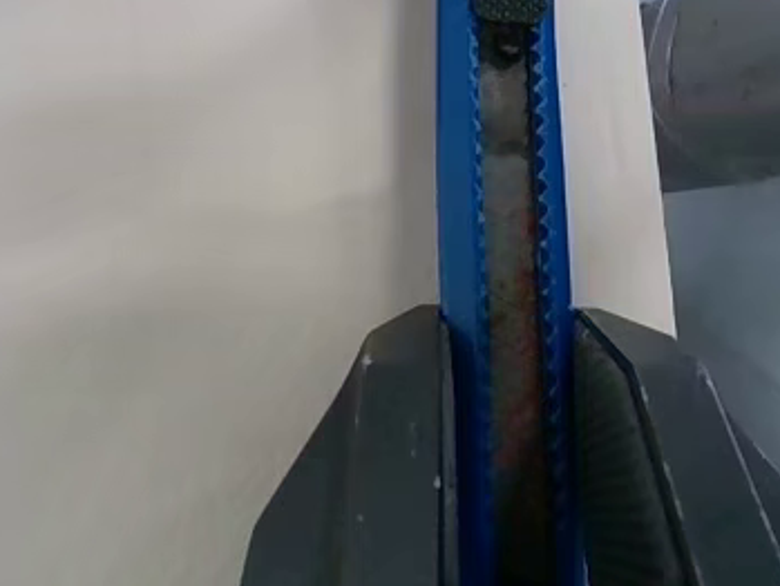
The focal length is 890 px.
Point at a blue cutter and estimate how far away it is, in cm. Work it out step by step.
Location: (499, 191)
Endpoints: (439, 252), (568, 247)
Span in the image = √((568 − 439)² + (252 − 247)²) = 129 px
True span ≈ 1.5 cm
Distance = focal length × true span ÷ span in the image = 890 × 1.5 ÷ 129 = 10.3 cm
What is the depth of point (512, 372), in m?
0.09
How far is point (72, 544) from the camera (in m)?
0.09
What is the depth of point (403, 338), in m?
0.08
